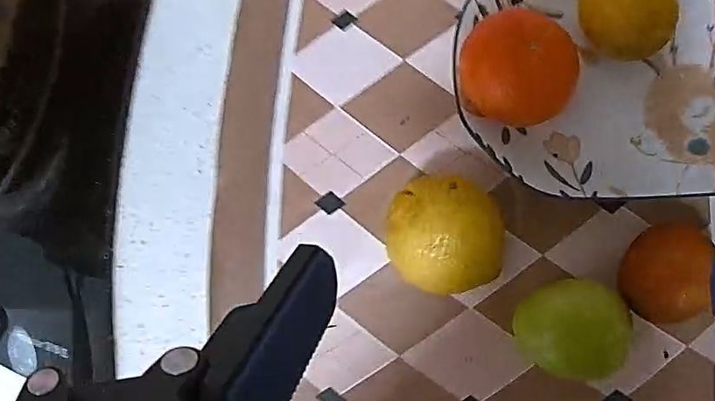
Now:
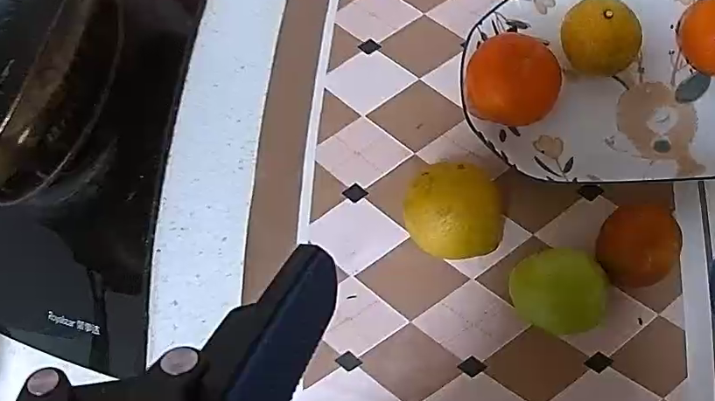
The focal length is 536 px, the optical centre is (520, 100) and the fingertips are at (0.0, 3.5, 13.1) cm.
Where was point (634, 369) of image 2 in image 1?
out of view
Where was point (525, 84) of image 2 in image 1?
[533, 76]
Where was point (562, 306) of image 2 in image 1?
[573, 350]
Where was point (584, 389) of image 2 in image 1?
out of view
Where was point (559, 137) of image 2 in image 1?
[575, 135]
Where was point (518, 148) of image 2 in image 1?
[524, 152]
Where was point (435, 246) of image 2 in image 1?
[420, 280]
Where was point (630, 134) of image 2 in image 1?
[660, 133]
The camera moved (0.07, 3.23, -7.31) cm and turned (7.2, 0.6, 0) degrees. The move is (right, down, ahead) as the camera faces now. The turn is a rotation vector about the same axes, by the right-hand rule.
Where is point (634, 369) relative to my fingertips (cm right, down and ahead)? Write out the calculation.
Match in image 1: out of view, so can't triangulate
Depth ≈ 31.4 cm
Right of the camera ≈ 7.4 cm
Down from the camera ≈ 17.6 cm
Offset = (right, down, depth) - fingertips = (7.4, 17.6, 31.4) - (0.0, 3.5, 13.1) = (7.4, 14.1, 18.3) cm
Between the fingers? no
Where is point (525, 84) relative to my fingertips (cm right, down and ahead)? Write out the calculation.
Match in image 1: (533, 76)
Lens distortion: small
Without the rotation = (533, 76) rotated by (-7.2, -0.6, 0) degrees = (527, 143)
Disparity in y = 143 - 84 = 59 px
Pixels from centre = 143 - 100 = 43 px
Depth = (focal length · move down - pixels from centre · move ahead) / disparity = (536 · 3.23 - 43 · (-7.31)) / 59 = (1731.28 - (-314.33)) / 59 = 2045.61 / 59 = 34.7 cm
Right of the camera = (x - centre x) · depth / focal length = (525 - 520) · 34.7 / 536 = 0.3 cm
Down from the camera = (y - centre y) · depth / focal length = (84 - 100) · 34.7 / 536 = -1.0 cm
Offset = (right, down, depth) - fingertips = (0.3, -1.0, 34.7) - (0.0, 3.5, 13.1) = (0.3, -4.5, 21.6) cm
Between the fingers? no
